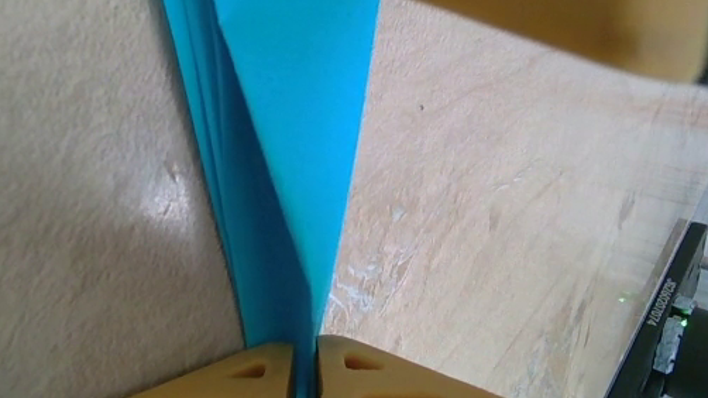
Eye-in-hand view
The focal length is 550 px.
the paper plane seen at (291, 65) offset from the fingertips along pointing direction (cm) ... 0.9
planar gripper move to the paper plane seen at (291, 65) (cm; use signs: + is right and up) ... (-0.2, +4.9)
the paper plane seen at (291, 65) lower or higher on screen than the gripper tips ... higher
